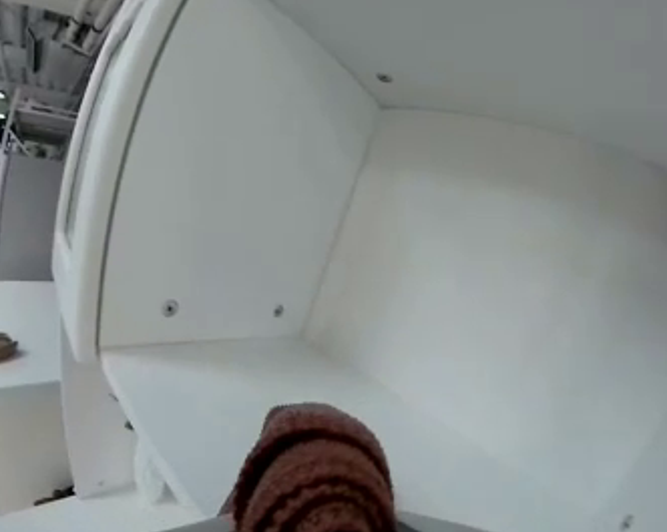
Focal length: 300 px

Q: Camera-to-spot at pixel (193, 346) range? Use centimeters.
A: Approx. 25.1 cm
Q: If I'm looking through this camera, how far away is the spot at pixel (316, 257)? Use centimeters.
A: Approx. 35.5 cm
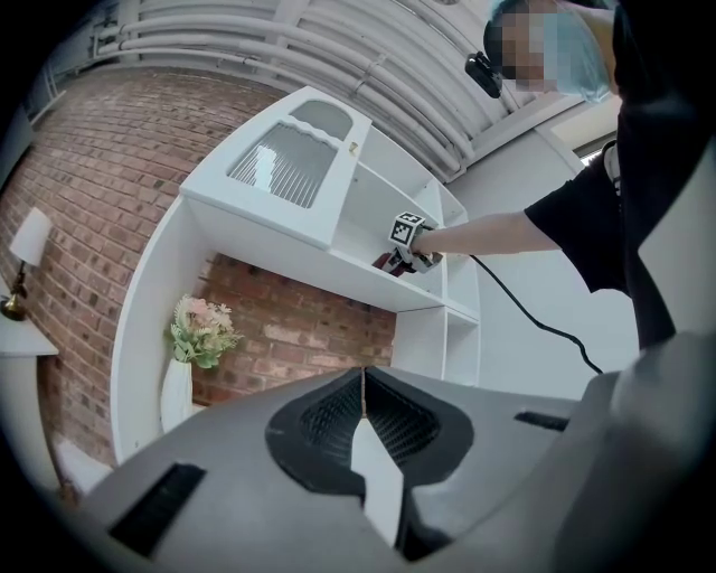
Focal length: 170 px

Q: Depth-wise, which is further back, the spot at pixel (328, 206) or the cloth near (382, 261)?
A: The cloth near (382, 261)
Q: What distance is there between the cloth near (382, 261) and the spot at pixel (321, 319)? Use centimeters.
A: Approx. 30.4 cm
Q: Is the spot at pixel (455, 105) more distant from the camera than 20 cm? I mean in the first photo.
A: Yep
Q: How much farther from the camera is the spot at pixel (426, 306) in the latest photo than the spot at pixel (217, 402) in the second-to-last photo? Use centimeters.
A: 36.0 cm
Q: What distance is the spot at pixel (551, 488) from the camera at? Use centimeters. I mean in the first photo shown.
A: Approx. 18.9 cm
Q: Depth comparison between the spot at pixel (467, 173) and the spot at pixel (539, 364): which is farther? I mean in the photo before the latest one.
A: The spot at pixel (467, 173)
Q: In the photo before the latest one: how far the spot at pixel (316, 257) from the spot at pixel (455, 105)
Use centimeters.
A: Approx. 22.0 cm
